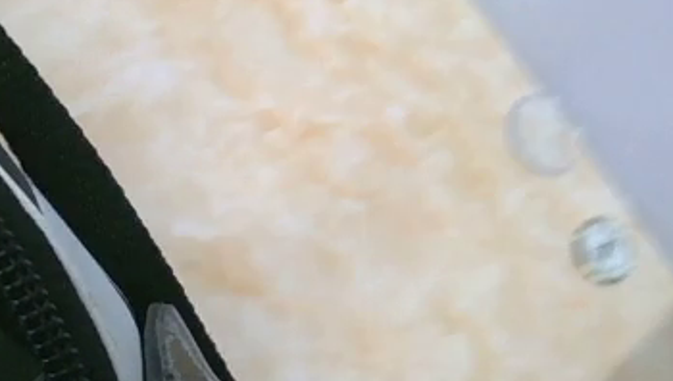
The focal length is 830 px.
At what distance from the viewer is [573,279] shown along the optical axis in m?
0.533

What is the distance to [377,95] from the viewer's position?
1.651ft

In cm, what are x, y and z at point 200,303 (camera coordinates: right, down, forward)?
(-6.9, 5.7, 41.4)

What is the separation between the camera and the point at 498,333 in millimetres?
496

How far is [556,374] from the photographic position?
1.662 ft

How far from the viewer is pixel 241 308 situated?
42.4 cm

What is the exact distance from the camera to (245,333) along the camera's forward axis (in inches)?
16.62

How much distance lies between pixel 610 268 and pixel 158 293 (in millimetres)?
458

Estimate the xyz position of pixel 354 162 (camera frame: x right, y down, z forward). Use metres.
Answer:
(0.008, -0.015, 0.483)

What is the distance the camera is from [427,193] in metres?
0.500

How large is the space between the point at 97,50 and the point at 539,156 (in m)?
0.278

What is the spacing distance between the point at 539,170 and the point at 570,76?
0.201ft

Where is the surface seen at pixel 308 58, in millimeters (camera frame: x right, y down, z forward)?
(-18, -75, 488)

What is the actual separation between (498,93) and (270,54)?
154 mm

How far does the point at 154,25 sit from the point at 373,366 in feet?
0.712

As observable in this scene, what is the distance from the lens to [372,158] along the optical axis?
48.9 cm

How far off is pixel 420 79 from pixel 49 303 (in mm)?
441

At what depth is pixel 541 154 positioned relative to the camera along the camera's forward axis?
0.547m
